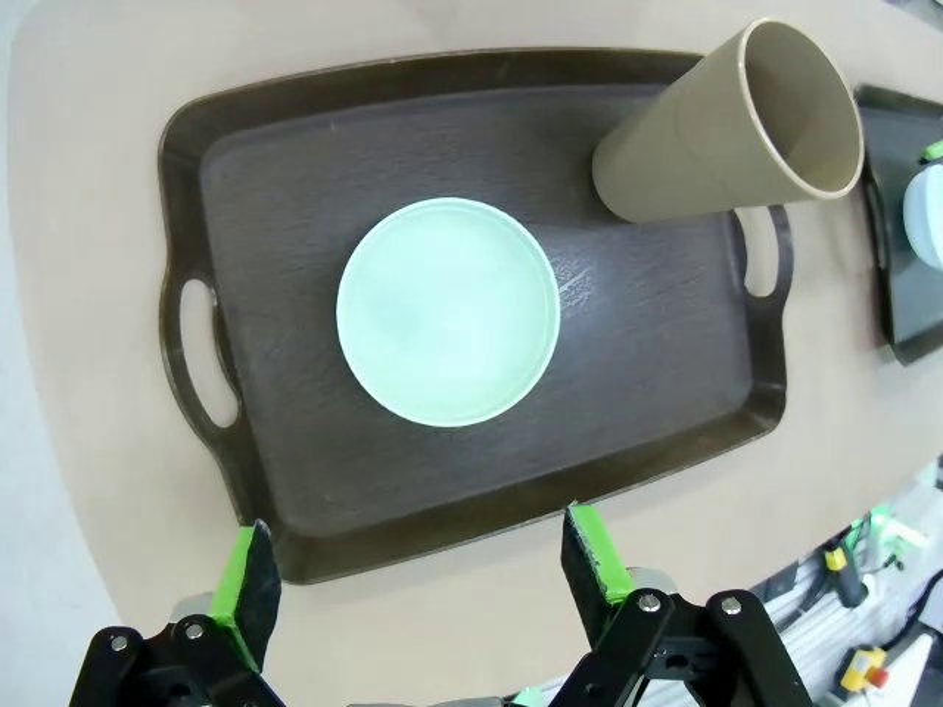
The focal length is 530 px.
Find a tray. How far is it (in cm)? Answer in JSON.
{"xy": [280, 170], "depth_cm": 28.9}
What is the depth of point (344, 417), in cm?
31.0
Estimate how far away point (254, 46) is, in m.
0.278
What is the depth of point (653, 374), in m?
0.354
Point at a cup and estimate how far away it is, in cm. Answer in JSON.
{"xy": [758, 128], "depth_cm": 17.4}
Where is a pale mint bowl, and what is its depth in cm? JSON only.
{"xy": [447, 295], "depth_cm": 28.9}
